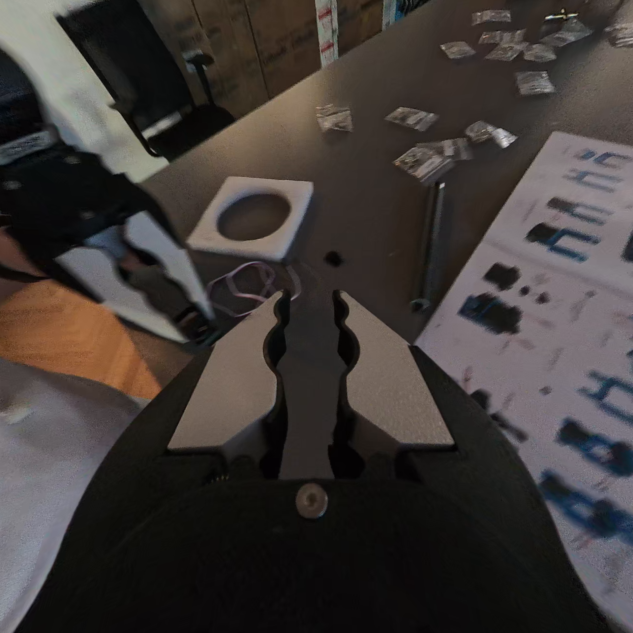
### Depth check: is the spot at (544, 83) in front of the spot at (197, 460) from the camera's point of view? True or false?
False

### Looking at this photo, what's the depth of the spot at (329, 159)?
~0.360 m

### Find the depth of the spot at (21, 57).
~1.396 m

### Report the point-to-point distance between the spot at (544, 83) and the spot at (197, 460).
~0.583 m

